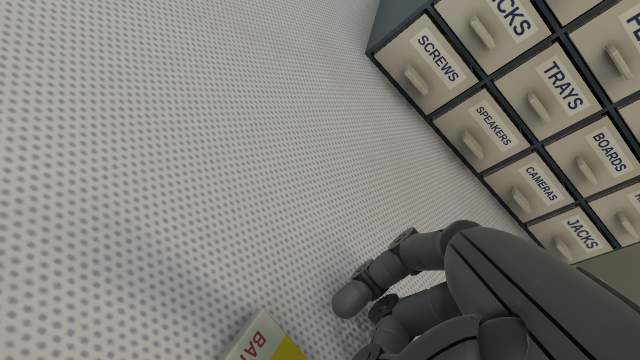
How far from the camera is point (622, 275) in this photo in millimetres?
659

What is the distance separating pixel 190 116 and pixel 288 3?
175mm

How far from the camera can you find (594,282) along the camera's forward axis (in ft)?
0.26

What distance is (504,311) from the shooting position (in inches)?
3.09

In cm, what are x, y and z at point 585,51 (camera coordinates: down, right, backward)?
(-10.8, 22.3, -34.8)

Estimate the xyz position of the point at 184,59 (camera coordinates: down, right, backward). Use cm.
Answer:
(-6.1, -6.8, -20.8)

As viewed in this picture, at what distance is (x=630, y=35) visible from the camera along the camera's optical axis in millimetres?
334

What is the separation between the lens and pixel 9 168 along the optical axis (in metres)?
0.13

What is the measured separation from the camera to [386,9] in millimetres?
449

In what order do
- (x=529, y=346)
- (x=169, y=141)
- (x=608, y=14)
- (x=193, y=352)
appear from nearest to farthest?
(x=529, y=346)
(x=193, y=352)
(x=169, y=141)
(x=608, y=14)

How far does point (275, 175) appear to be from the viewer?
21.6cm

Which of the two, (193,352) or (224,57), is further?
(224,57)

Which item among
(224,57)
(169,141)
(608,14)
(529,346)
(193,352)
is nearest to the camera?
(529,346)

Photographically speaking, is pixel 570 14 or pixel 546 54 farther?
pixel 546 54

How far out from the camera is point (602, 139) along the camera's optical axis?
0.39m

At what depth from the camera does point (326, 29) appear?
35.4 centimetres

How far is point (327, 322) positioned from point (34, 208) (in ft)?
0.41

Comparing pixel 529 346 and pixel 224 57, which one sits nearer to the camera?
pixel 529 346

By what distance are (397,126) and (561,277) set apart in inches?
11.59

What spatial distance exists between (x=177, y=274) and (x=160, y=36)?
4.76 inches

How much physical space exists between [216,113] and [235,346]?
0.11 metres

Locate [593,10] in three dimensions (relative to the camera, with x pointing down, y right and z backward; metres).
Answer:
(-0.135, 0.218, -0.330)

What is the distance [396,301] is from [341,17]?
317mm
